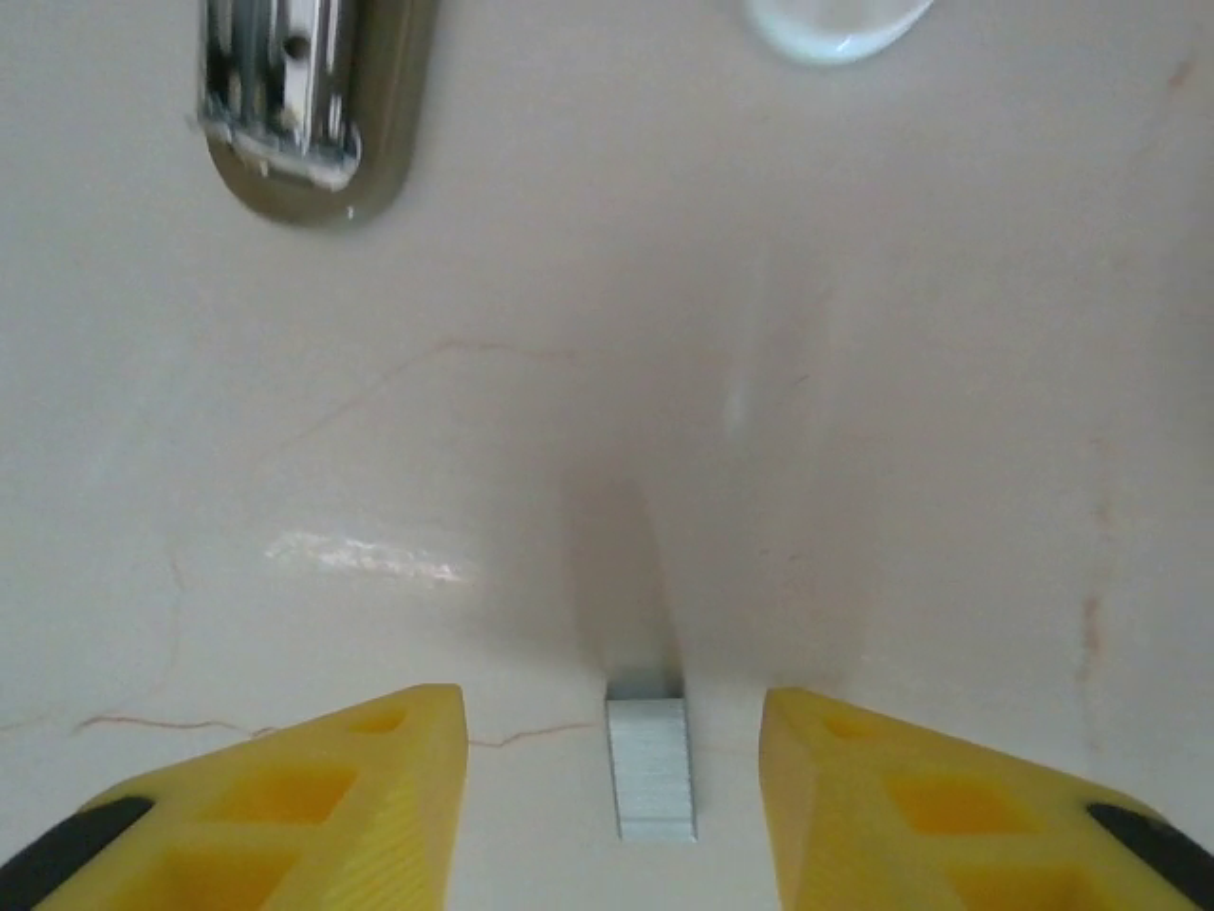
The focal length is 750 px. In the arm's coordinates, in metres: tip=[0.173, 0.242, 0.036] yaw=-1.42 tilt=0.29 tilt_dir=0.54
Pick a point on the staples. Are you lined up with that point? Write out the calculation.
Staples: at (651, 765)
Going straight down, the gripper lands at: (631, 635)
Offset right in the image ≈ 0.003 m
Offset up in the image ≈ -0.022 m
Image right, in the arm's axes = (cos(yaw), sin(yaw)) = (cos(-1.42), sin(-1.42)) = (0.150, -0.989)
Image up, in the arm's axes = (-sin(yaw), cos(yaw)) = (0.989, 0.150)
Move = offset right × image right + offset up × image up = 0.003 × (0.150, -0.989) + (-0.022) × (0.989, 0.150) = (-0.021, -0.006) m
Target = tip + move = (0.173, 0.242) + (-0.021, -0.006) = (0.152, 0.236) m
Distance to move = √((-0.021)² + (-0.006)²) = 0.022 m
Lined up (within 0.02 m)? 0.022 ≥ 0.02, so no
